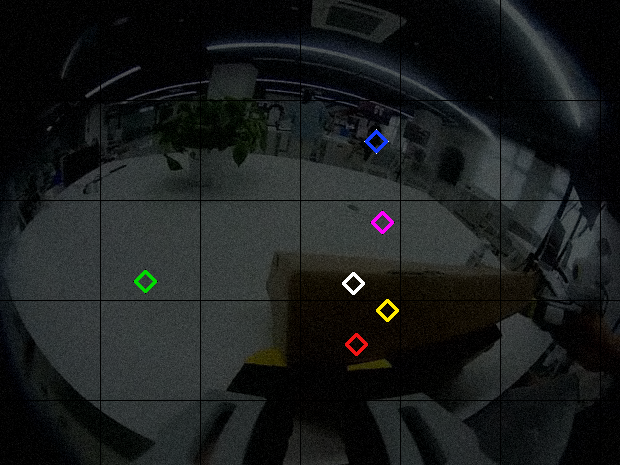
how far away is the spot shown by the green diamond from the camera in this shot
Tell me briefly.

It's about 23.5 centimeters away.

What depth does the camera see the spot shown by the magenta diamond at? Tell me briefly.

58.8 centimeters, roughly.

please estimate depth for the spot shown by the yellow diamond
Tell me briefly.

Estimated at 8.6 centimeters.

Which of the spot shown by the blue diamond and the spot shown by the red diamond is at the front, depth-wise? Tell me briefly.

It looks like the spot shown by the red diamond is nearer.

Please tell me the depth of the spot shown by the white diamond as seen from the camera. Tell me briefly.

8.1 centimeters, roughly.

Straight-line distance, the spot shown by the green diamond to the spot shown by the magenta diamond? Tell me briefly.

approx 59.9 centimeters

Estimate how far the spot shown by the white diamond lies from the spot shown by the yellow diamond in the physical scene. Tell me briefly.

The distance is about 2.3 centimeters.

